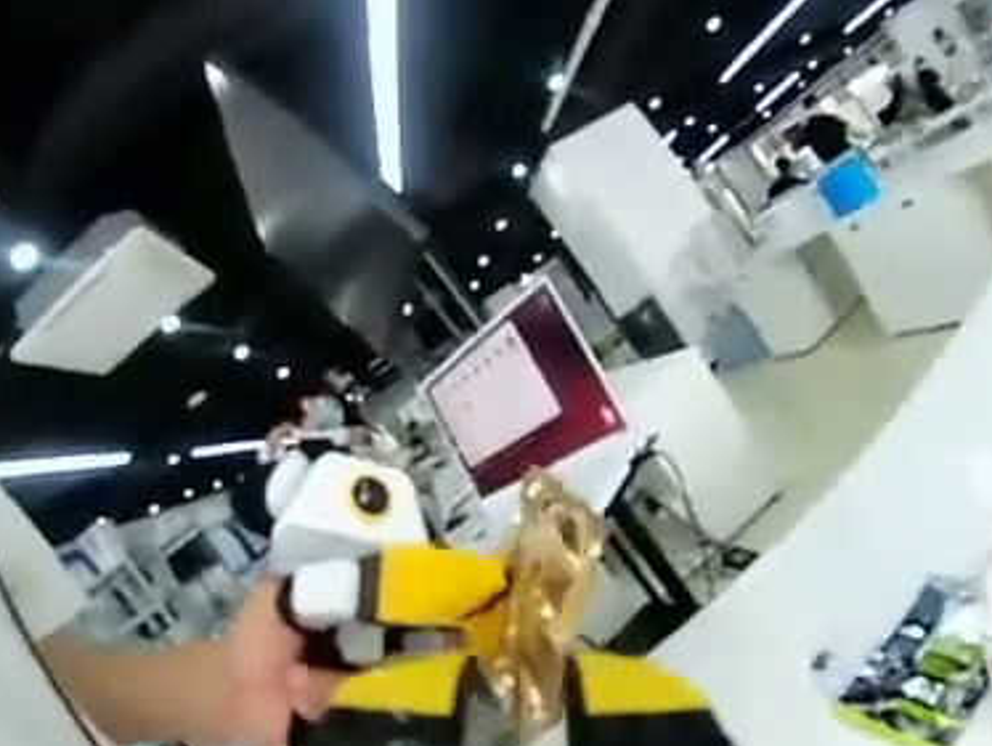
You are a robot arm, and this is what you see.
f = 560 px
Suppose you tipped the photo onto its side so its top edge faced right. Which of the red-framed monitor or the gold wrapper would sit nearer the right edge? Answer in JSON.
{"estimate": "the red-framed monitor"}
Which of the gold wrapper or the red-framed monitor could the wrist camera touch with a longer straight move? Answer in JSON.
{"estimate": "the red-framed monitor"}
